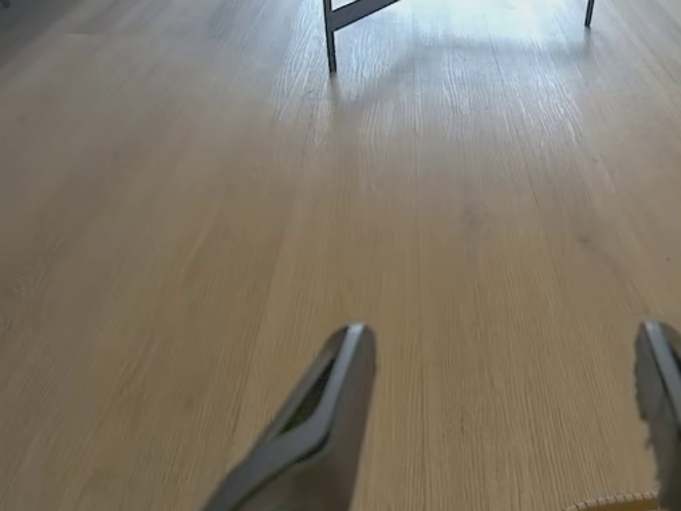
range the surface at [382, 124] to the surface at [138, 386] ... 25.4 inches
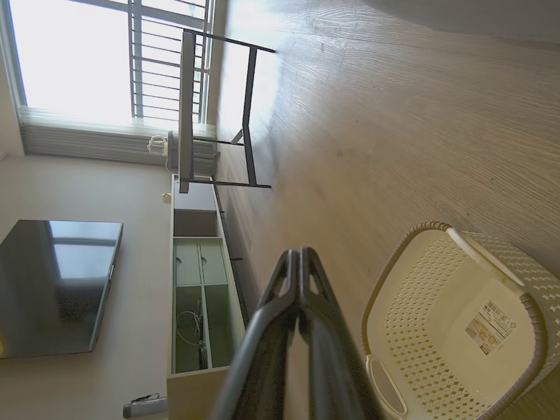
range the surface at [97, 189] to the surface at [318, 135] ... 104.2 inches
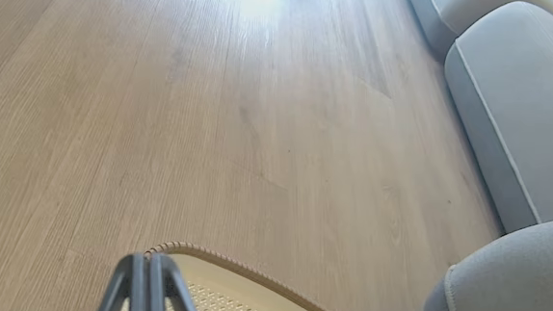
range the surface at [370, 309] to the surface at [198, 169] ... 14.9 inches
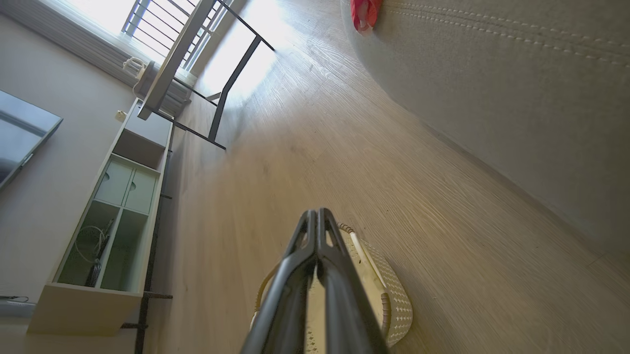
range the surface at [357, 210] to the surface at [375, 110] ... 11.8 inches
